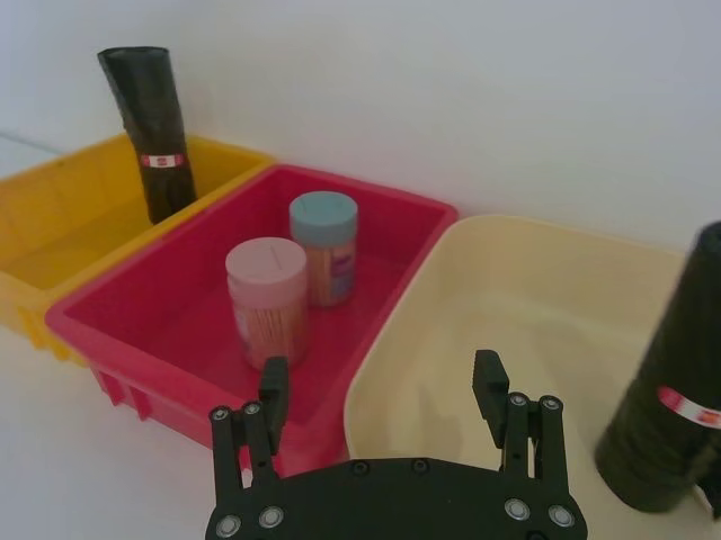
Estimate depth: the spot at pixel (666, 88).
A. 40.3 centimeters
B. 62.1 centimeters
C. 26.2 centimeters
C
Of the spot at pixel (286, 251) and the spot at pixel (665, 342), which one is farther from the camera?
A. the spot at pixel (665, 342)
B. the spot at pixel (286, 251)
B
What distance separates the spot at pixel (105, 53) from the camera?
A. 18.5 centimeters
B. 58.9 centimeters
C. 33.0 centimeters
C
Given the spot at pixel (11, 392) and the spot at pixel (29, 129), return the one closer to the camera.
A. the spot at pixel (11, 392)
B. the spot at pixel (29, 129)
A
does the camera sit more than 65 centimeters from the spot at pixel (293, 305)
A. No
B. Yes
A
